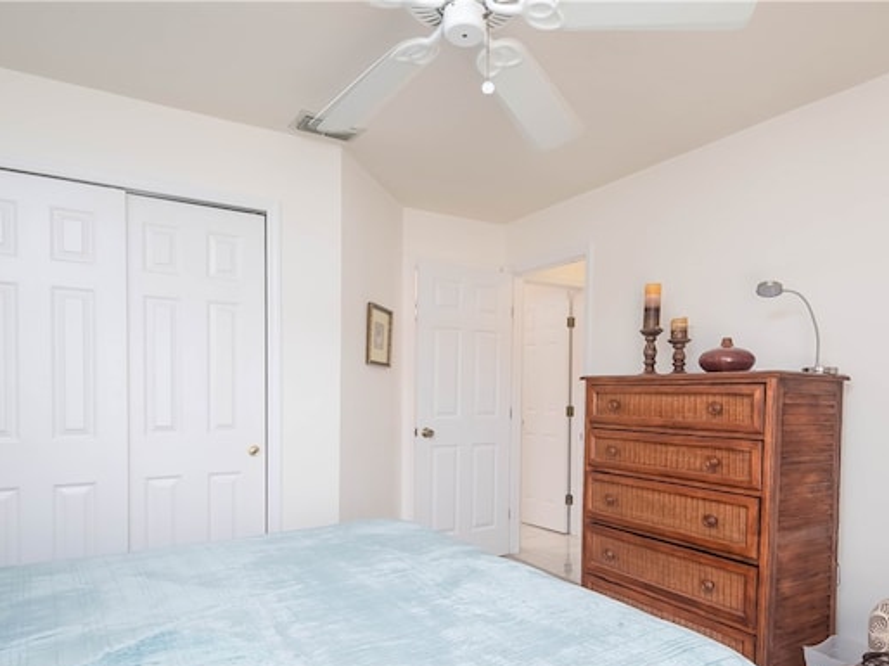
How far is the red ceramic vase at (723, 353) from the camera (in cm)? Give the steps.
Edge pixels: (698, 359), (755, 356)
Real span ≈ 23.8 cm
Span in the image = √((755 - 698)² + (359 - 356)²) = 57 px
Focal length ≈ 560 px
Depth = focal length · real span / span in the image = 560 · 23.8 / 57 = 233.8 cm
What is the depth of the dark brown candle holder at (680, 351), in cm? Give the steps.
Edge pixels: (681, 329), (683, 373)
Real span ≈ 21.2 cm
Span in the image = √((683 - 681)² + (373 - 329)²) = 44 px
Depth = focal length · real span / span in the image = 560 · 21.2 / 44 = 269.8 cm
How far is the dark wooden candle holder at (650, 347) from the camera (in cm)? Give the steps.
Edge pixels: (651, 327), (653, 374)
Real span ≈ 23.3 cm
Span in the image = √((653 - 651)² + (374 - 327)²) = 47 px
Depth = focal length · real span / span in the image = 560 · 23.3 / 47 = 277.6 cm
